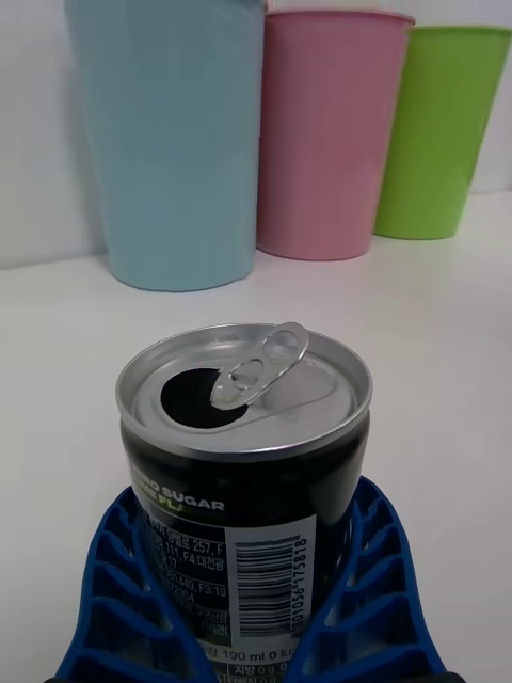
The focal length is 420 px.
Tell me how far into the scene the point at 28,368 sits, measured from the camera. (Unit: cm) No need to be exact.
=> 28 cm.
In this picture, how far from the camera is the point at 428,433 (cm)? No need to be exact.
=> 23 cm.
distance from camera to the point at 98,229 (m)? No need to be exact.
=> 0.47 m.
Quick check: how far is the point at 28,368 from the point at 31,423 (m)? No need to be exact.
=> 0.06 m.
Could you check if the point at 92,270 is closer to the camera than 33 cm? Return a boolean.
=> False
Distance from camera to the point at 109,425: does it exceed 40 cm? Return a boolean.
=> False
